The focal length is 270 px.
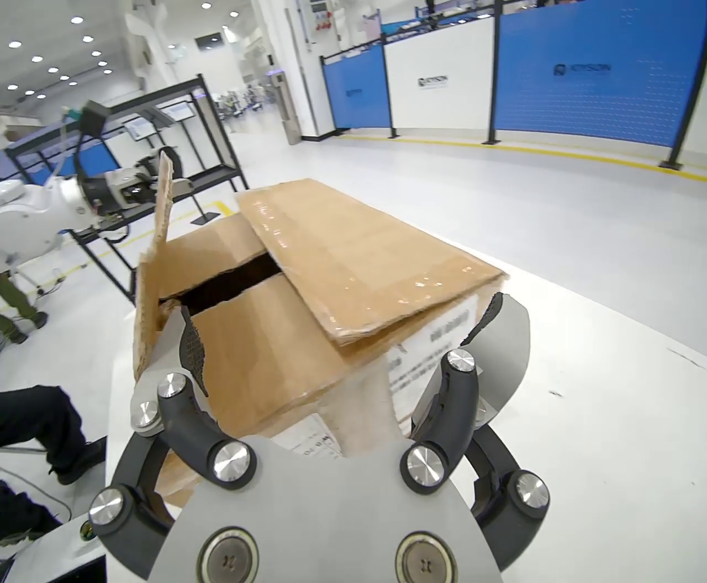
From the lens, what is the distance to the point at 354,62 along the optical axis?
3583mm

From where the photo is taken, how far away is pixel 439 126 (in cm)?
315.3

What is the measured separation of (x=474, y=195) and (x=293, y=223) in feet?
6.77

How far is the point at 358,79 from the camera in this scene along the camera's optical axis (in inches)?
145.98

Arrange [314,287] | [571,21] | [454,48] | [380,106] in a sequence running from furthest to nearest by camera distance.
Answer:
[380,106] → [454,48] → [571,21] → [314,287]

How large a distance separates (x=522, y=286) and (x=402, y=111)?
3893 mm

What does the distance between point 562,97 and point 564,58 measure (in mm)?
291

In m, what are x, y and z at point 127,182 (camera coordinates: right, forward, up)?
(-0.353, 0.428, 0.167)

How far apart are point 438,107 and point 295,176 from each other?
1.89 metres

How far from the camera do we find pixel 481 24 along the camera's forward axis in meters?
2.18

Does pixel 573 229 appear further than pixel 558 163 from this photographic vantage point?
No

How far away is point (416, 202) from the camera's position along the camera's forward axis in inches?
80.74

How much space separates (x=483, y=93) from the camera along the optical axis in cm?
252.5

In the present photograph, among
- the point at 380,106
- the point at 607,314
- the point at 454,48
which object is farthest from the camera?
the point at 380,106

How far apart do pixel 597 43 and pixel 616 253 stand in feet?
5.61

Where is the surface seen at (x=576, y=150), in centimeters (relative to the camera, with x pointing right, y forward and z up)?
(209.6, 216.0, 117.4)

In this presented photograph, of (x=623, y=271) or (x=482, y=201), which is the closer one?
(x=623, y=271)

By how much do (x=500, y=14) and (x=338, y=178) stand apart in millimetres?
2018

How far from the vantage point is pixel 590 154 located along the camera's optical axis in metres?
2.06

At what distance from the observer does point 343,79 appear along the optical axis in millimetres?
3921

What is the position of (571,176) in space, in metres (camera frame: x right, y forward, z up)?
(1.766, 1.878, 0.807)

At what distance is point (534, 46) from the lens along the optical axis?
77.07 inches

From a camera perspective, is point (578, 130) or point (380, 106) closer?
point (578, 130)
